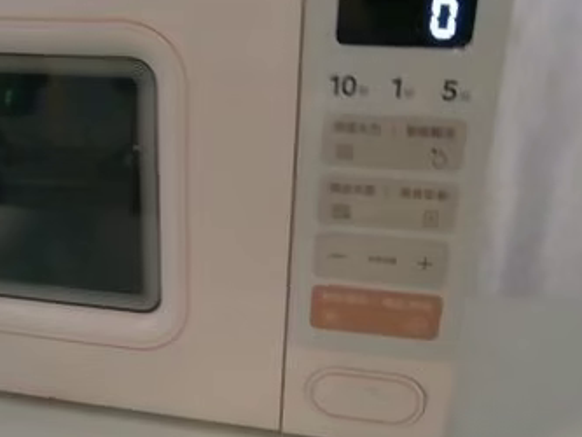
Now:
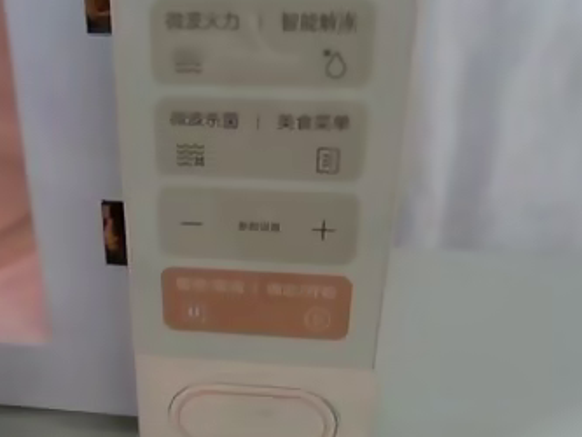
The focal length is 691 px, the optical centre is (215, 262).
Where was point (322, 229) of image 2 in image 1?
[424, 263]
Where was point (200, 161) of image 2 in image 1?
[347, 215]
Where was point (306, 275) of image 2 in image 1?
[411, 294]
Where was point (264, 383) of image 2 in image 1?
[376, 370]
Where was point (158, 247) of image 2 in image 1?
[311, 271]
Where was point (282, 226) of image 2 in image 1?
[397, 260]
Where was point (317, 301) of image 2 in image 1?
[417, 312]
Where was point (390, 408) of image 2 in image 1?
[459, 408]
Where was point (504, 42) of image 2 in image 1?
[558, 129]
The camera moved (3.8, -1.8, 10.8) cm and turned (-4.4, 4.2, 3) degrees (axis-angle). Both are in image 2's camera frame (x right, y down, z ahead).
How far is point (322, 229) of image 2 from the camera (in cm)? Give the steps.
In image 1: (424, 263)
Lens distortion: small
Without the rotation = (424, 263) rotated by (4.4, -4.2, -3) degrees = (369, 201)
Disparity in x = 369 - 322 = 47 px
Pixels from centre = 369 - 215 = 154 px
Depth = (focal length * move right - pixels from centre * move ahead) / disparity = (691 * 3.8 - 154 * 10.8) / 47 = (2625.8 - 1663.2) / 47 = 962.6 / 47 = 20.5 cm
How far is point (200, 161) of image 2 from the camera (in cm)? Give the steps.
In image 1: (347, 215)
Lens distortion: small
Without the rotation = (347, 215) rotated by (4.4, -4.2, -3) degrees = (292, 157)
Disparity in x = 292 - 200 = 92 px
Pixels from centre = 292 - 215 = 77 px
Depth = (focal length * move right - pixels from centre * move ahead) / disparity = (691 * 3.8 - 77 * 10.8) / 92 = (2625.8 - 831.6) / 92 = 1794.2 / 92 = 19.5 cm
